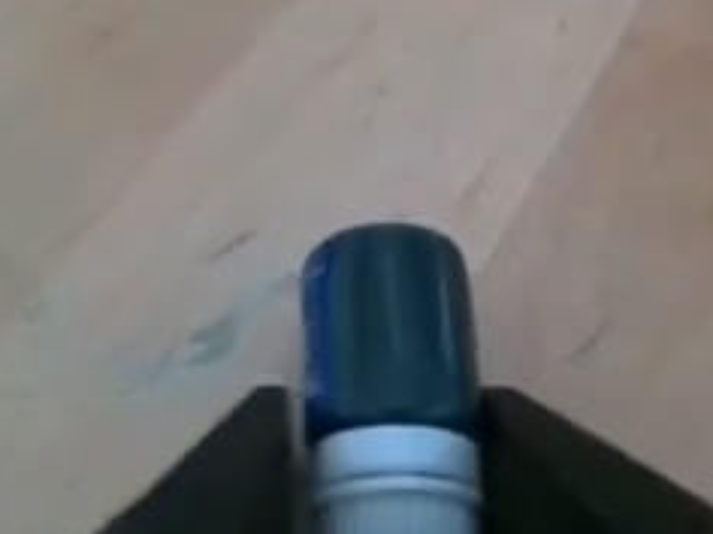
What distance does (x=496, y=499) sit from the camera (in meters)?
0.095

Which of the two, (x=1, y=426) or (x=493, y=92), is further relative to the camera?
(x=493, y=92)

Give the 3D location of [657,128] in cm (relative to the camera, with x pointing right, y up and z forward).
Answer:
(3.8, 1.8, 12.7)

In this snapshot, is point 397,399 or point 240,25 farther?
point 240,25

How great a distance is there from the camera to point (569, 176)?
123 mm

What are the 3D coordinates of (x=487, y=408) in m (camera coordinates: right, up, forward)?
(0.013, -0.015, 0.102)

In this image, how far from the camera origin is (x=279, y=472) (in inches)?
3.45

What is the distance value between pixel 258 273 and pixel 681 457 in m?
0.051

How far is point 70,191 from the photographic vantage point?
0.120m

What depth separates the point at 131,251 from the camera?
0.116 metres

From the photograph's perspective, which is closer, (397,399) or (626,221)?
(397,399)

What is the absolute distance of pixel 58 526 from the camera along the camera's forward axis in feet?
0.330

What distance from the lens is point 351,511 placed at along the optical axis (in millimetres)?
93

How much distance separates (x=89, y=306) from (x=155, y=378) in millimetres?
12

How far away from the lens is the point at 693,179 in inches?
4.85

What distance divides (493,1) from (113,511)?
84mm

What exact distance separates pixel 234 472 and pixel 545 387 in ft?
0.136

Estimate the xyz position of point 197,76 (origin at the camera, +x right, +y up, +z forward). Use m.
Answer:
(-0.021, 0.025, 0.129)

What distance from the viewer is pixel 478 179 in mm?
122
